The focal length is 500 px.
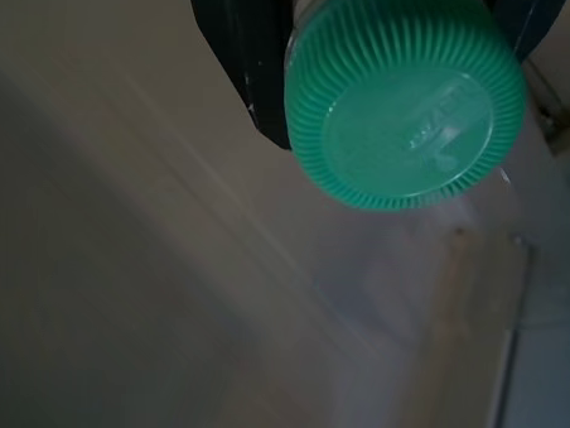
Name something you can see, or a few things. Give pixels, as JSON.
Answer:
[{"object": "green-capped clear bottle", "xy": [406, 91]}]

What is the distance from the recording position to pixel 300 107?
0.212 ft

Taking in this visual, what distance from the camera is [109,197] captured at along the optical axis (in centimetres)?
27.9

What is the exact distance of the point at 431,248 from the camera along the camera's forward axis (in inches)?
16.94

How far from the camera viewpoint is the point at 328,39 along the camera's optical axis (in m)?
0.061

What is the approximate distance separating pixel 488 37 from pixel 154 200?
25.7cm

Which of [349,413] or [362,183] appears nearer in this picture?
[362,183]

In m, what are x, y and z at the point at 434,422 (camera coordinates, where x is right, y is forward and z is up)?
(0.117, 0.386, -0.162)

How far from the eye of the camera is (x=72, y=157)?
270mm

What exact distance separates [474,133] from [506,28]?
0.067ft

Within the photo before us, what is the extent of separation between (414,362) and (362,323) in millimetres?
64

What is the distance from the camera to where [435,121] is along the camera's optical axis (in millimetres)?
65

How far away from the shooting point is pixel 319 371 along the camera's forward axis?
345mm

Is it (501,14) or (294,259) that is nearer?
(501,14)

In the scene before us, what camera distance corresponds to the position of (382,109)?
2.49 inches

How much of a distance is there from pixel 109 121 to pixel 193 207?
0.225 feet

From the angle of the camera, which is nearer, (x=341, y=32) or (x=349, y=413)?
(x=341, y=32)

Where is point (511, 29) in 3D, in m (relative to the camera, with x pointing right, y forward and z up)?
(0.035, 0.073, 0.028)
